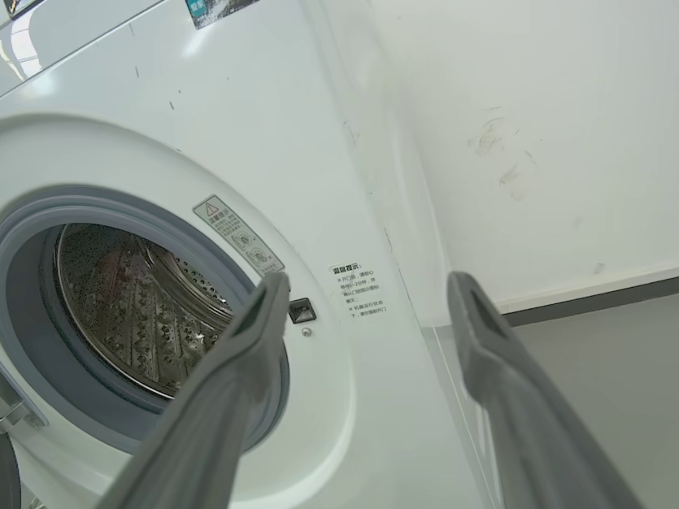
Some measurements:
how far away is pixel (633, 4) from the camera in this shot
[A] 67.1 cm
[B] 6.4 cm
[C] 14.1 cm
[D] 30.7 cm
A
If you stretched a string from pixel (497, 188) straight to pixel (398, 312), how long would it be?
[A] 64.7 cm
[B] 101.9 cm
A
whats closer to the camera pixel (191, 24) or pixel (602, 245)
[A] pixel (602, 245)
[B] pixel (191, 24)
B
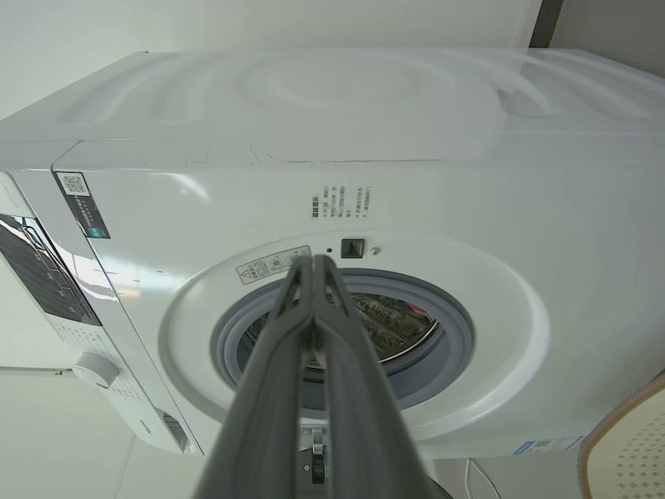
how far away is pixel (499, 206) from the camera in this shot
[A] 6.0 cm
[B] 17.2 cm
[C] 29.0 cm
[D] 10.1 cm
C
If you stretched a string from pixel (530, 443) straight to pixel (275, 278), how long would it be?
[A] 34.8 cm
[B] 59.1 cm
B
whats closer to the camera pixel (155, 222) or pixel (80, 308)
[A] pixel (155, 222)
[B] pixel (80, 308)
A
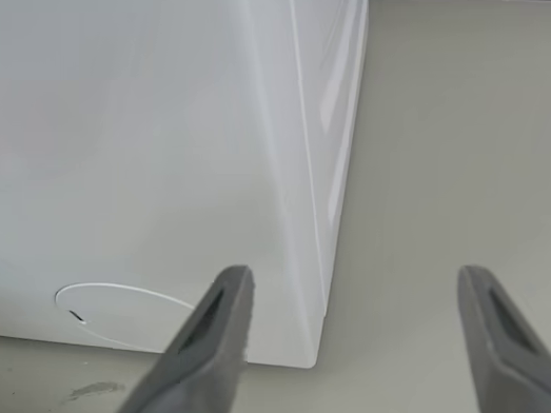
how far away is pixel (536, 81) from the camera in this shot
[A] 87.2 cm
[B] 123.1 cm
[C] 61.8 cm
C
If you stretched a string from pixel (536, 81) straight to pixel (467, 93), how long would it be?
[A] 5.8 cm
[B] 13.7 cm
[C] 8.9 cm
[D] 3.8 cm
C
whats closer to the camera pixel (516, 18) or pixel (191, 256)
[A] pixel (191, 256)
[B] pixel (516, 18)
A
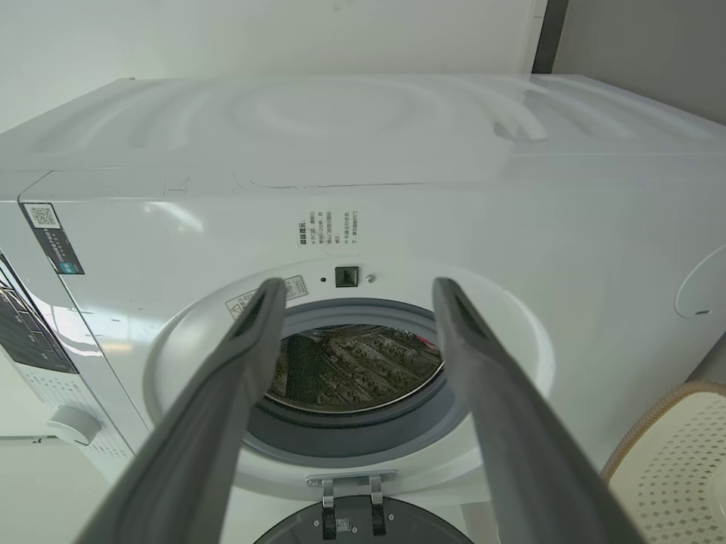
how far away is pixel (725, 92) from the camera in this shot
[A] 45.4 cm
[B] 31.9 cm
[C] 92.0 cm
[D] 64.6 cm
A
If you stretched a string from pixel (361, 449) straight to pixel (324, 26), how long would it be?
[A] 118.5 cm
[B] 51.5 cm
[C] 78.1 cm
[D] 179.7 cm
C
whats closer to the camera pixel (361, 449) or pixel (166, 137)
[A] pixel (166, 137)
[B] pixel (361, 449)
A
